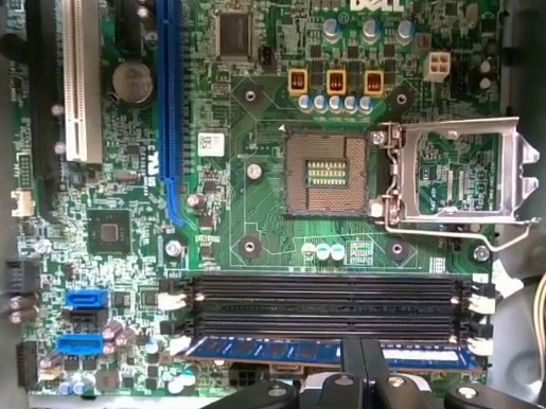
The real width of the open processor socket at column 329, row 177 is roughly 0.040 metres.
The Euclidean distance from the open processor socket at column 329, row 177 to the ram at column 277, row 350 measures 0.088 metres.
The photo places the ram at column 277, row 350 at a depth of 0.199 metres.
